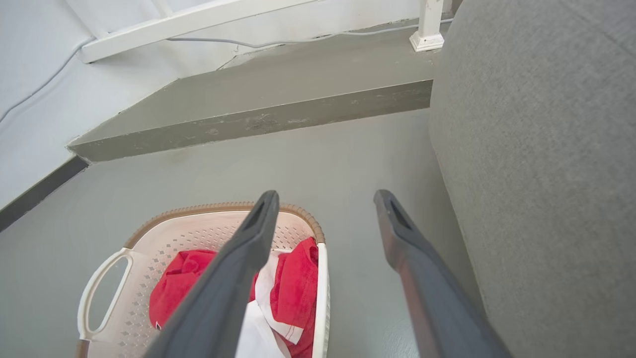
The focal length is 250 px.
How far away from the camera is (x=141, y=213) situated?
1.810 feet

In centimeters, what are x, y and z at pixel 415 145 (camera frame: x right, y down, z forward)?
(20.0, -6.9, 49.2)

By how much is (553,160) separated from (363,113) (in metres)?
0.45

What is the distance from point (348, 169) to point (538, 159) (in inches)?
13.97

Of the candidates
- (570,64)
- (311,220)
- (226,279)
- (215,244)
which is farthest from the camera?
(215,244)

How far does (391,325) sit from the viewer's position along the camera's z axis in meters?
0.33

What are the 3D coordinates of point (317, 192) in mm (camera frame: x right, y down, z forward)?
(1, 26, 479)

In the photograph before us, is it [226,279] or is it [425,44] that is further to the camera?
[425,44]

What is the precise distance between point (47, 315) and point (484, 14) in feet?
2.73

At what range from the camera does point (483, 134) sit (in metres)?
0.21

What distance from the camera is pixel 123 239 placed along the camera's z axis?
519mm

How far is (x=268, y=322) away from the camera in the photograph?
0.31 meters

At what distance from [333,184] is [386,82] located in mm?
251

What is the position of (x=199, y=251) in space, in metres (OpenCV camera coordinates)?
(-0.184, 0.112, 0.378)

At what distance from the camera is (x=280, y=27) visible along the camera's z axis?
0.74 meters

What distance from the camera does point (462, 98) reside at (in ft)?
0.80

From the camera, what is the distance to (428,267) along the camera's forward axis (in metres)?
0.07

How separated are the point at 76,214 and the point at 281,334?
653mm

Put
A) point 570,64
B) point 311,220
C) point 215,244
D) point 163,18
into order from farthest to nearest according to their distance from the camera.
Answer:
point 163,18 > point 215,244 > point 311,220 > point 570,64

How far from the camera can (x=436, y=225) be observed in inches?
15.30

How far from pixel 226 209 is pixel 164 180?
0.38m

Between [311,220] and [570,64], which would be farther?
[311,220]

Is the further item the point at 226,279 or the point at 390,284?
the point at 390,284
